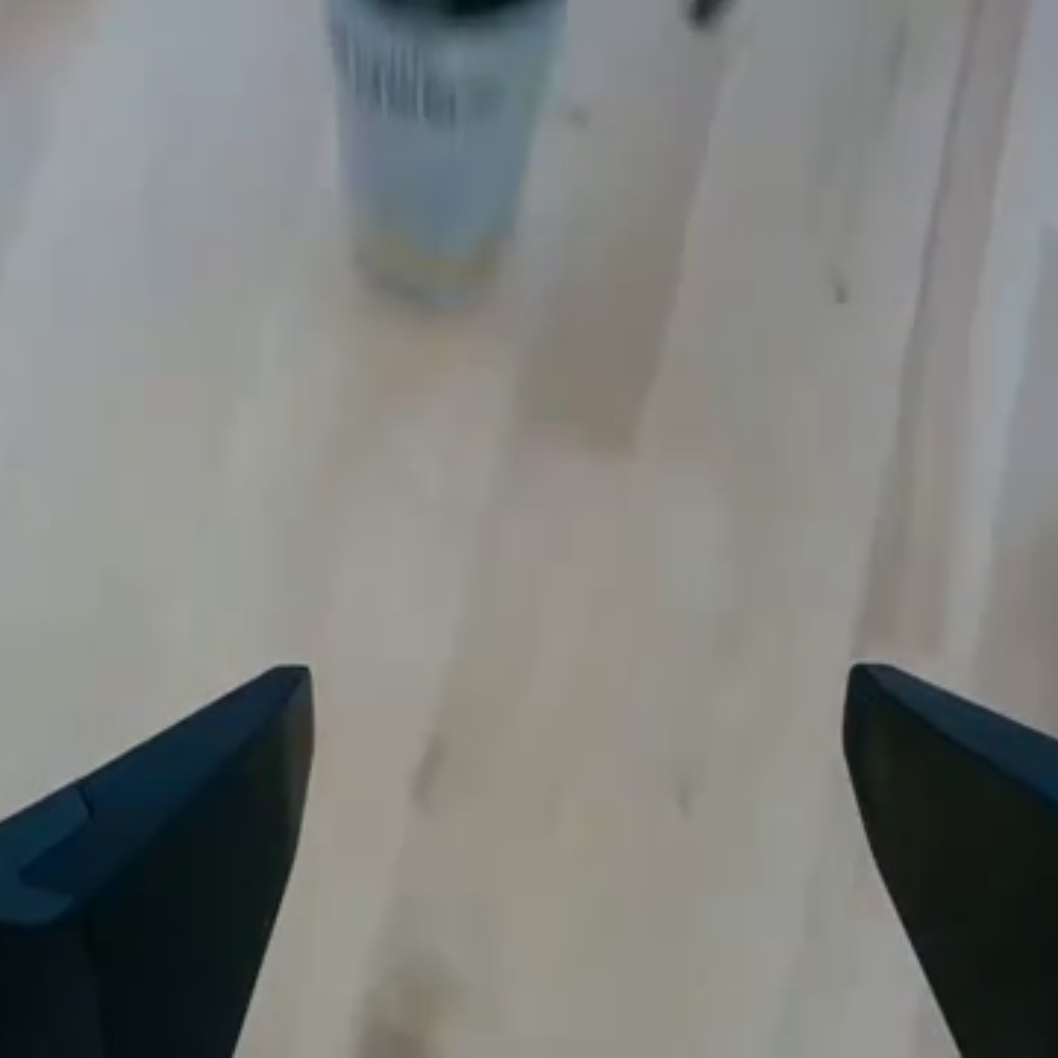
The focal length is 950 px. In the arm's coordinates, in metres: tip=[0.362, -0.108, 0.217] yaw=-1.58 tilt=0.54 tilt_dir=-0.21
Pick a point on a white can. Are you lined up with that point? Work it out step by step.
White can: pixel (445, 60)
Going straight down, the gripper lands at: (435, 713)
Error right in the picture ≈ -0.009 m
Error up in the picture ≈ 0.149 m
Picture right, in the arm's axes = (cos(yaw), sin(yaw)) = (cos(-1.58), sin(-1.58)) = (-0.009, -1.000)
Picture up, in the arm's axes = (-sin(yaw), cos(yaw)) = (1.000, -0.009)
Move = error right × picture right + error up × picture up = -0.009 × (-0.009, -1.000) + 0.149 × (1.000, -0.009) = (0.149, 0.008) m
New position = tip + move = (0.362, -0.108) + (0.149, 0.008) = (0.511, -0.100) m
Length of the move = √(0.149² + 0.008²) = 0.149 m
Lined up (within 0.02 m)? 0.149 ≥ 0.02, so no
